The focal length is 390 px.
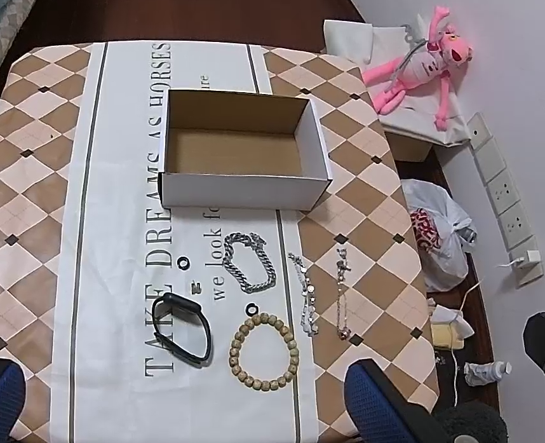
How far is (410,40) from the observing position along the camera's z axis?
1.074 metres

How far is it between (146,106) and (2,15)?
1.289 feet

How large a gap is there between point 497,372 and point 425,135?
0.619m

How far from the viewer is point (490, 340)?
0.887 meters

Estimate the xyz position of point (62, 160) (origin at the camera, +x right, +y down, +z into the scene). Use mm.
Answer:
(-253, -79, 424)

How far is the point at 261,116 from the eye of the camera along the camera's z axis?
0.485 metres

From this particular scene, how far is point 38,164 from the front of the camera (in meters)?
0.413

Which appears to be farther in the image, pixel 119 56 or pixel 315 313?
pixel 119 56

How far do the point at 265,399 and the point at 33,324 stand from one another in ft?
0.825

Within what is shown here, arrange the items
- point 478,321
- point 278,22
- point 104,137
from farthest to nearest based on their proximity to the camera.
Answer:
point 278,22 > point 478,321 > point 104,137

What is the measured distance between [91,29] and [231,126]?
1.042 meters

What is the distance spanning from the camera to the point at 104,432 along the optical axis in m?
0.308

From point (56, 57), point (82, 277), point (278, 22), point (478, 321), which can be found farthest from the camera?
point (278, 22)

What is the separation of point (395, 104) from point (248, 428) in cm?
90.0

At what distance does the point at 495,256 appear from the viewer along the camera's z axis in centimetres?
89.5

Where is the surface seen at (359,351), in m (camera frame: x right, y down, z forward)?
(0.101, 0.141, 0.412)

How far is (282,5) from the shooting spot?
1.450m

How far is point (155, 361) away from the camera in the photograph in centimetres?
35.3

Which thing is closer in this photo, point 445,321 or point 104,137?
point 104,137

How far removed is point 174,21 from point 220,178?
1140 mm

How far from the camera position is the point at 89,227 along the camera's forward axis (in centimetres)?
39.6

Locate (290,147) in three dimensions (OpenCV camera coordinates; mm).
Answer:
(26, -96, 508)

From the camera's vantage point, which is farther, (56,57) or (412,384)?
(56,57)
